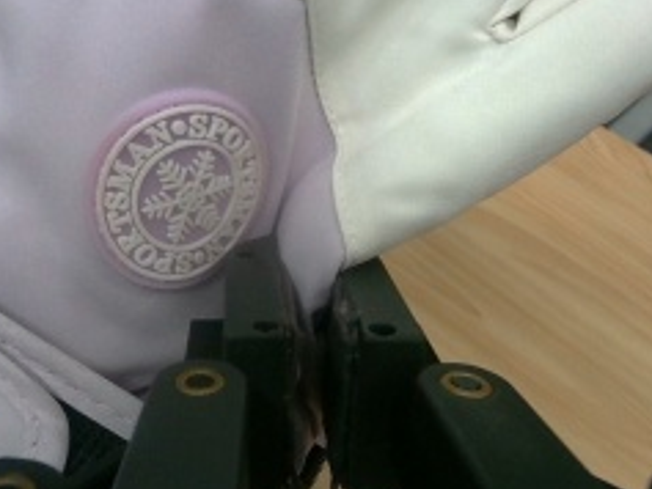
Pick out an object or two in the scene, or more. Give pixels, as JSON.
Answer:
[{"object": "round snowflake badge", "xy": [180, 193]}]

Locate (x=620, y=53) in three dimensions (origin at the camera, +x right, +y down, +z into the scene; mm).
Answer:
(44, -29, 99)

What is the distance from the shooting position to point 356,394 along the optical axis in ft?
0.260

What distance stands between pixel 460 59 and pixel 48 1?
61mm

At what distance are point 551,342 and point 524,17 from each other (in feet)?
0.796

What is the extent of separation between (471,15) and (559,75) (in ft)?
0.052

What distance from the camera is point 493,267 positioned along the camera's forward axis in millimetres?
333

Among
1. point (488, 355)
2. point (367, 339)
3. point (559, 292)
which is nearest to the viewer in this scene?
point (367, 339)

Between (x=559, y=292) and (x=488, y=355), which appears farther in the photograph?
(x=559, y=292)

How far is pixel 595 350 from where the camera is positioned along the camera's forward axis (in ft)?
1.029

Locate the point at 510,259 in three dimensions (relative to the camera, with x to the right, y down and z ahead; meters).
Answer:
(0.097, 0.009, 0.339)

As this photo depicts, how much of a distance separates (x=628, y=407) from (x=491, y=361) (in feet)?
0.214

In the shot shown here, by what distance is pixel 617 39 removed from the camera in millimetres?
98

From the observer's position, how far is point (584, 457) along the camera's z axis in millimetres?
278

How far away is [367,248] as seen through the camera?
9.5 cm

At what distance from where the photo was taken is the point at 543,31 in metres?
0.097

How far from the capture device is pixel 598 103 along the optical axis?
0.100m

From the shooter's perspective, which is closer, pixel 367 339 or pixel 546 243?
pixel 367 339
